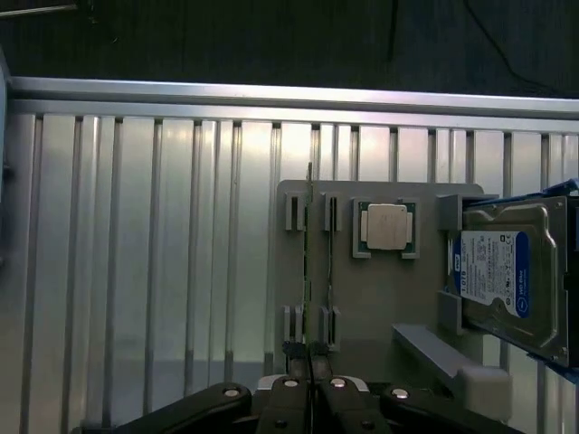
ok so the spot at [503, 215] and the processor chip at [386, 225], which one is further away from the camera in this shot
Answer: the processor chip at [386, 225]
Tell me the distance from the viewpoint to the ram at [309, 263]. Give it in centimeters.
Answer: 34.7 cm
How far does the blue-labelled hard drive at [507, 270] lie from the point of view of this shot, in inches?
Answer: 10.1 in
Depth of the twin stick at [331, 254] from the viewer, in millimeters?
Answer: 345 mm
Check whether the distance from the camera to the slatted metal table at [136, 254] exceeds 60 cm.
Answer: no
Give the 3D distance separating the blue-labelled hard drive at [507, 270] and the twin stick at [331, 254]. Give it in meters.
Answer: 0.147 m
